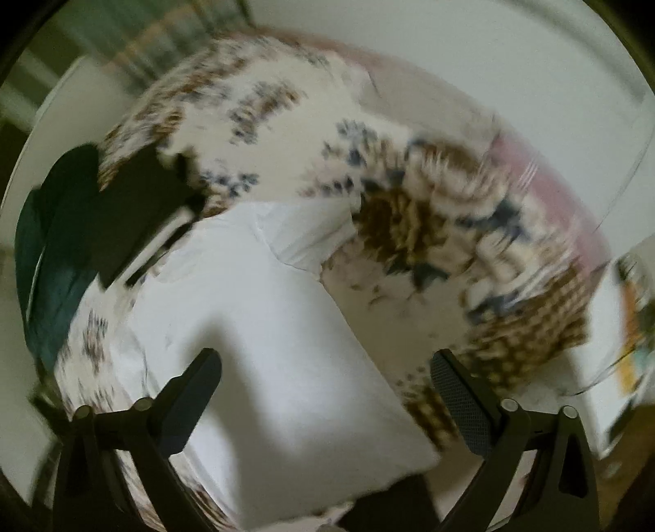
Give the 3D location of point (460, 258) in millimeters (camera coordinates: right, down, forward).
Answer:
(197, -27, 335)

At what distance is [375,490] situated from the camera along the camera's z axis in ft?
0.92

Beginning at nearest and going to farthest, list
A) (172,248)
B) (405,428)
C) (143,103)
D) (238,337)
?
(405,428) < (238,337) < (172,248) < (143,103)

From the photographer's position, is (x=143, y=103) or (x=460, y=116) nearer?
(x=460, y=116)

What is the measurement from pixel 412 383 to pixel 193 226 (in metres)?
0.49

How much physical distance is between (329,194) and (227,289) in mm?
233

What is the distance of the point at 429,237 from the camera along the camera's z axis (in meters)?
0.35

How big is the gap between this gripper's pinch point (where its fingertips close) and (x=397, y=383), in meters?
0.23

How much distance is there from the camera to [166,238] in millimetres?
442

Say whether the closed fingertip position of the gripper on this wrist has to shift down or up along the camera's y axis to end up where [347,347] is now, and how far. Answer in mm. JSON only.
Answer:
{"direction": "down", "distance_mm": 61}

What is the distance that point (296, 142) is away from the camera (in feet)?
1.45

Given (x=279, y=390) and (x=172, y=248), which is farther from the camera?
(x=172, y=248)

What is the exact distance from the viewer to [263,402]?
341mm

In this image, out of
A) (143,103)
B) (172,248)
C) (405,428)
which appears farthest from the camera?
(143,103)

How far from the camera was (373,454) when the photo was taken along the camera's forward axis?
0.29 meters

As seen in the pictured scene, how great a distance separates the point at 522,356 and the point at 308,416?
332mm

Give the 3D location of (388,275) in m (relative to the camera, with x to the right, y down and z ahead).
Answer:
(0.088, -0.003, 0.353)

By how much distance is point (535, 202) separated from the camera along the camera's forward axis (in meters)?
0.32

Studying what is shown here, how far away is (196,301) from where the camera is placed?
414 millimetres

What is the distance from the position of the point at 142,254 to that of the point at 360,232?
1.453ft

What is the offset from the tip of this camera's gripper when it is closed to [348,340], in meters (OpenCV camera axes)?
(0.029, 0.051, 0.212)

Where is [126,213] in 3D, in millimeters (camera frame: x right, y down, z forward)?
(-406, -130, 377)

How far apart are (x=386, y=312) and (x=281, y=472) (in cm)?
30.9

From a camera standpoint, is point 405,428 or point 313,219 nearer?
point 405,428

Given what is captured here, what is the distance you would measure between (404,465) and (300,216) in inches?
16.84

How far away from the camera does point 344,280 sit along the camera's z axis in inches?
14.47

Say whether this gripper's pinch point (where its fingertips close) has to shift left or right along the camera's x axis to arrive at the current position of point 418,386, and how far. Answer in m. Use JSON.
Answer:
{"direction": "right", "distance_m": 0.125}
